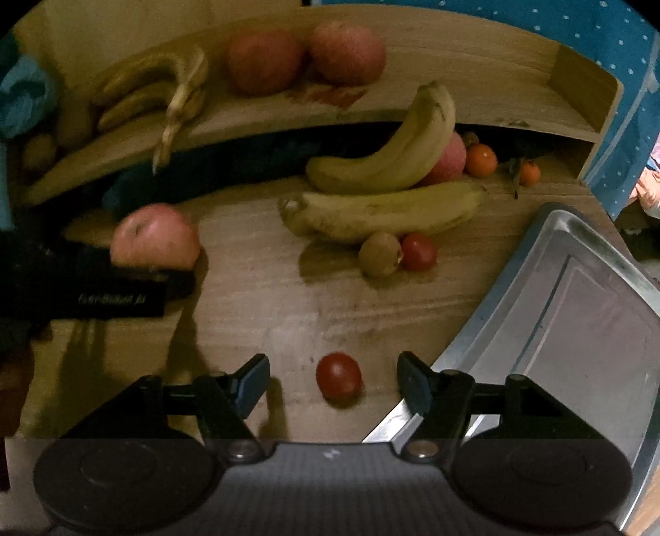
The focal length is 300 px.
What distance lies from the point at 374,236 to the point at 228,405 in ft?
0.465

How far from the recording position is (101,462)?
0.040 meters

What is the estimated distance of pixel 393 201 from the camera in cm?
19.0

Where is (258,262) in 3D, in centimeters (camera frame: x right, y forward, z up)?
(-5.2, 21.3, 1.7)

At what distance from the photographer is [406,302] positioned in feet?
0.625

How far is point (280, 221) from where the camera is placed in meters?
0.233

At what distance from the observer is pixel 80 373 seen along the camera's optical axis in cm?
17.1

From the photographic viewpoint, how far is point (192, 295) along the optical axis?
20.2 cm

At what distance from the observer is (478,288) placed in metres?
0.193

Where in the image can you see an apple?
(447, 163)

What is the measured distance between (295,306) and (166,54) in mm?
248

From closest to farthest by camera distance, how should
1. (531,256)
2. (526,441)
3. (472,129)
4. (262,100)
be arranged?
(526,441), (531,256), (262,100), (472,129)

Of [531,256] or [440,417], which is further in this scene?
[531,256]

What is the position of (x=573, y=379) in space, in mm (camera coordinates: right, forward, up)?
(163, 151, -63)

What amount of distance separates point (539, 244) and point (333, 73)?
8.43 inches

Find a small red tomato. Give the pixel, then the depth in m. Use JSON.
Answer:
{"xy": [338, 376], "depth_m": 0.145}

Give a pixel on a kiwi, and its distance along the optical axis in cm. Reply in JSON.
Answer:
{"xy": [379, 254], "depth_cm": 18.6}

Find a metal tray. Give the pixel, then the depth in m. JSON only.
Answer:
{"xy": [577, 313], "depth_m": 0.174}

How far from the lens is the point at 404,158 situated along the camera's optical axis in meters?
0.181

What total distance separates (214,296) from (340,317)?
88 mm
